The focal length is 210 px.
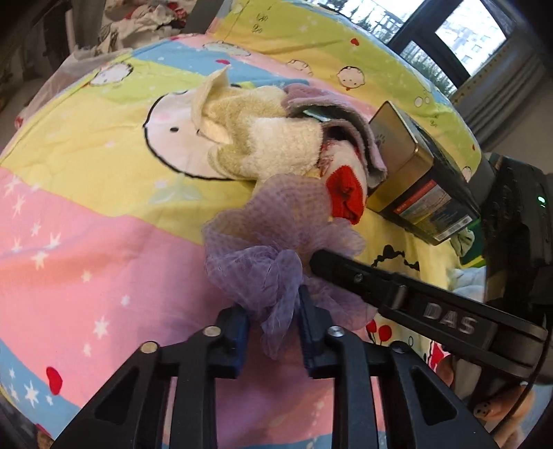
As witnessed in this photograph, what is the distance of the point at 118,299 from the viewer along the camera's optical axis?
0.303ft

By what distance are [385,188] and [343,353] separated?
16.9cm

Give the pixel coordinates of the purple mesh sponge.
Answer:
(273,249)

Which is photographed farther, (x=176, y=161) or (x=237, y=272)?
(x=176, y=161)

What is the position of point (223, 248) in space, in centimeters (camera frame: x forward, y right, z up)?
(11.9, -2.9, -0.7)

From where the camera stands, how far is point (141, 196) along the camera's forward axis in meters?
0.12

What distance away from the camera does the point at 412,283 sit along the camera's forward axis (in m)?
0.07

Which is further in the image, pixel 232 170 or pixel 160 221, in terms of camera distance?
pixel 232 170

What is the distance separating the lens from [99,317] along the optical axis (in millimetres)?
82

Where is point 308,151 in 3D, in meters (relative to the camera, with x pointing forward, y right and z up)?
(0.139, 0.024, 0.059)

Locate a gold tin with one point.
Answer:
(408, 152)

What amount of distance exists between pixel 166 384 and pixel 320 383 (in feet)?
0.31

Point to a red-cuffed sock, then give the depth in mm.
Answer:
[346,193], 157 mm

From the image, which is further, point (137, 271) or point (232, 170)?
point (232, 170)

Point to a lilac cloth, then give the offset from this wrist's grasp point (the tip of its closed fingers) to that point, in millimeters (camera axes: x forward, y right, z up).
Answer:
[346,128], offset (8, 54, 115)

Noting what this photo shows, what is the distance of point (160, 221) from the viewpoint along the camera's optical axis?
0.12m

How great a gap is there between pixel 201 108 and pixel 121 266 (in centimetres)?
14.5

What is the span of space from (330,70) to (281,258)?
534mm

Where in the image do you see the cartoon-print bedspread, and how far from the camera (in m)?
[104,214], 0.107 m

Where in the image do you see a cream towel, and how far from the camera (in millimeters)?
(270, 145), 126 millimeters

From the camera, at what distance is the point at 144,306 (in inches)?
3.88

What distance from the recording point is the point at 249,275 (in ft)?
0.36

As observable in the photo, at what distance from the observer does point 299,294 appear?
10.8 centimetres
